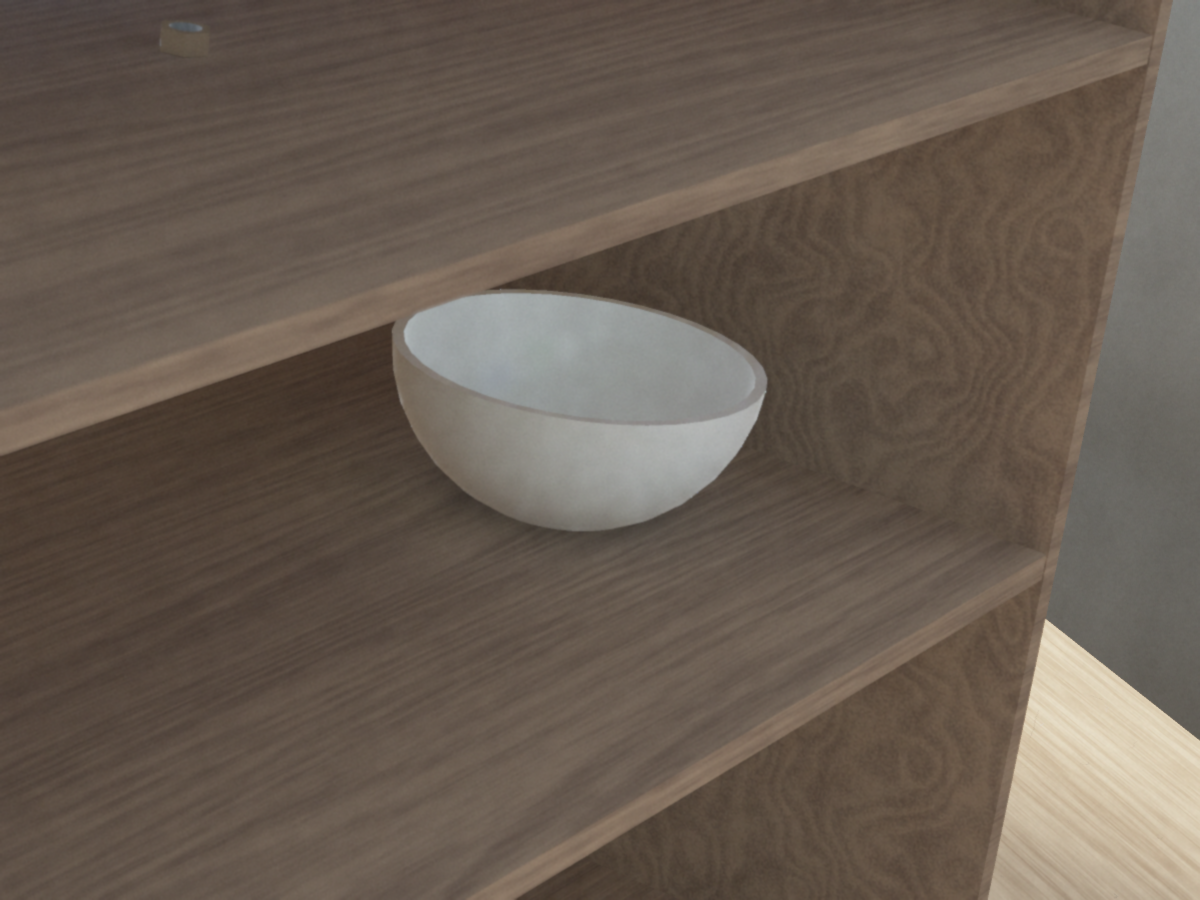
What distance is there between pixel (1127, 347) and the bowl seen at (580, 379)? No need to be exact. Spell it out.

Fifty-four centimetres.

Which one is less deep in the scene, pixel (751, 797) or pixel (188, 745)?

Pixel (188, 745).

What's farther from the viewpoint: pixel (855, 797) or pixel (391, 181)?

Pixel (855, 797).

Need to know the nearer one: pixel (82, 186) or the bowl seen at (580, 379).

Pixel (82, 186).

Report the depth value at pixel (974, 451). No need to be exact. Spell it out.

Eighty-eight centimetres.

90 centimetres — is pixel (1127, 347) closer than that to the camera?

Nope.

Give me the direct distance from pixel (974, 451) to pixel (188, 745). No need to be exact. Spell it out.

Twenty-six centimetres.

